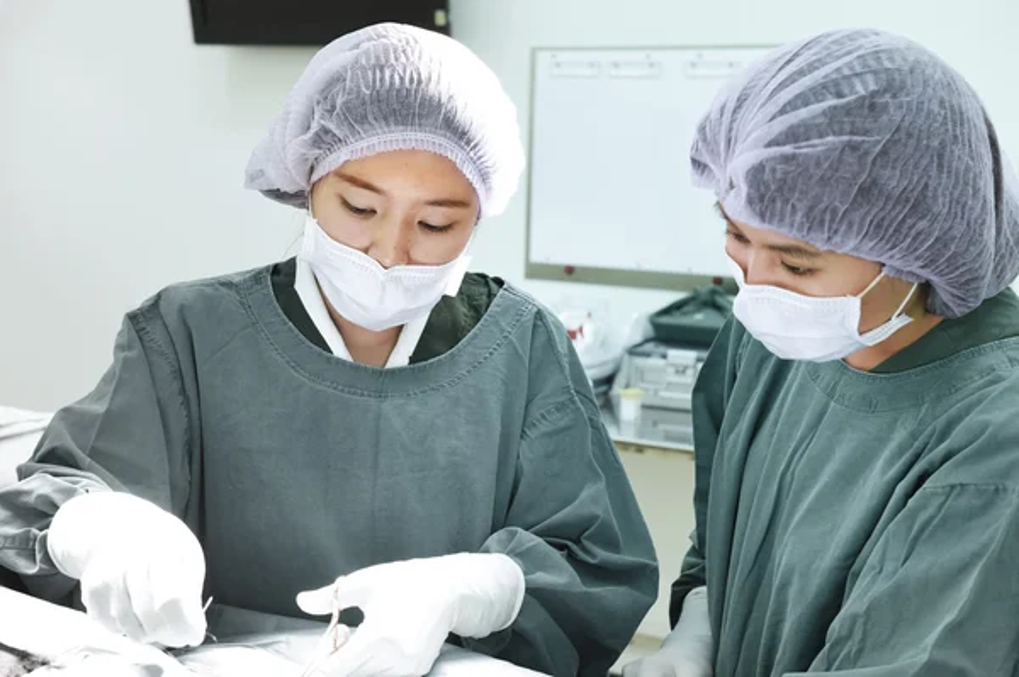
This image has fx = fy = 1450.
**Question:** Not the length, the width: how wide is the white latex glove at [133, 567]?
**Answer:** roughly 4.2 inches

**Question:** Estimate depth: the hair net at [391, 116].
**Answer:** roughly 51.5 inches

